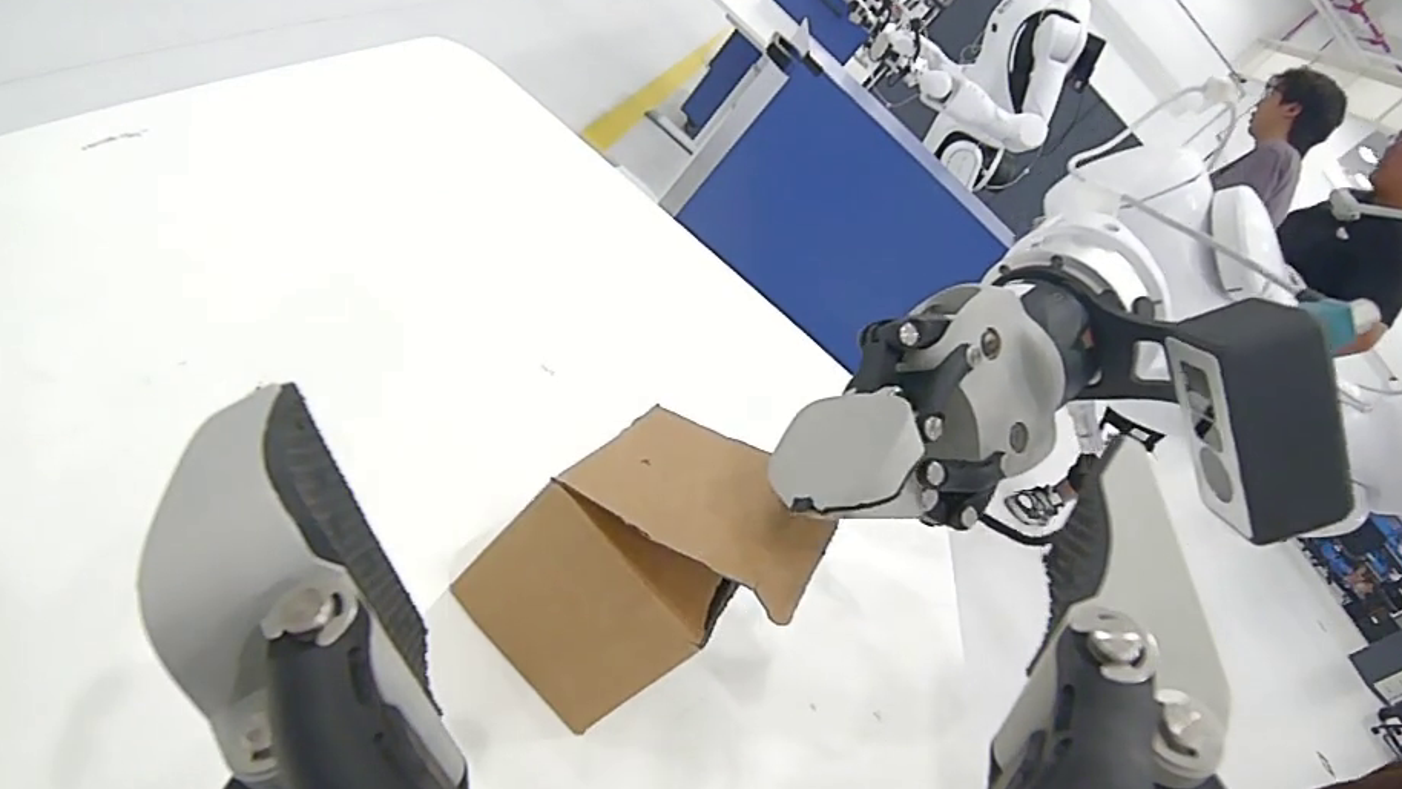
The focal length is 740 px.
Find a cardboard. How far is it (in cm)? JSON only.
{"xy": [606, 584], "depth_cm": 26.6}
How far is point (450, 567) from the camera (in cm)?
30.3
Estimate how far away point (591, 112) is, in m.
2.60
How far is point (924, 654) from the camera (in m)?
0.50
